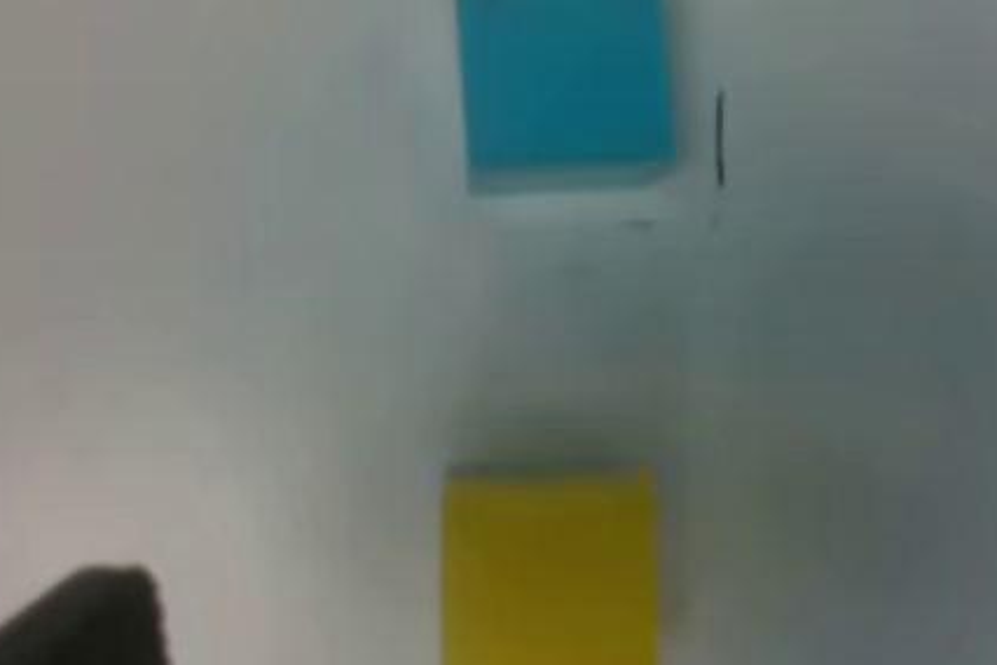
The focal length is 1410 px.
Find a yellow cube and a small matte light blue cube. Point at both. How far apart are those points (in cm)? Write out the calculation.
Yellow cube: pixel (548, 558), depth ≈ 25.9 cm
Small matte light blue cube: pixel (569, 101), depth ≈ 26.6 cm
Gap in the image plane ≈ 8.5 cm
Depth gap = 26.6 - 25.9 = 0.7 cm
Straight-line distance = √(gap in the image plane² + depth gap²) = √(8.5² + 0.7²) = 8.5 cm
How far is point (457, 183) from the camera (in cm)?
29.8
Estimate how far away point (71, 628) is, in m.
0.103
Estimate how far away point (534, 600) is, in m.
0.258
